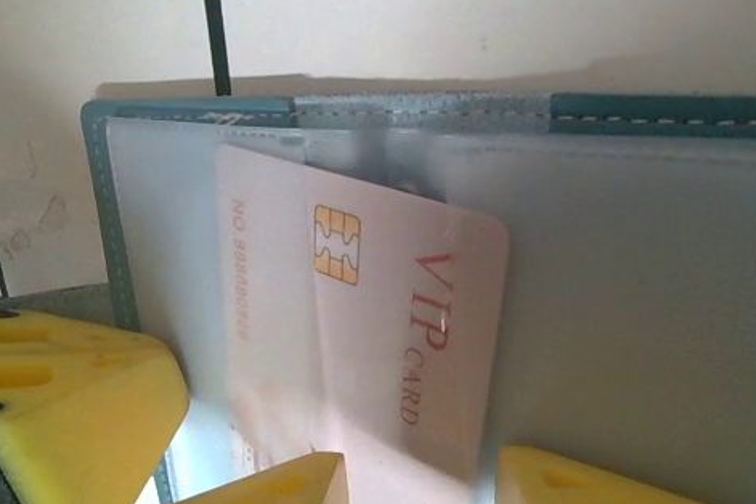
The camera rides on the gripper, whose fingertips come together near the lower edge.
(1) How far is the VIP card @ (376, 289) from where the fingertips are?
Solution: 1.2 inches
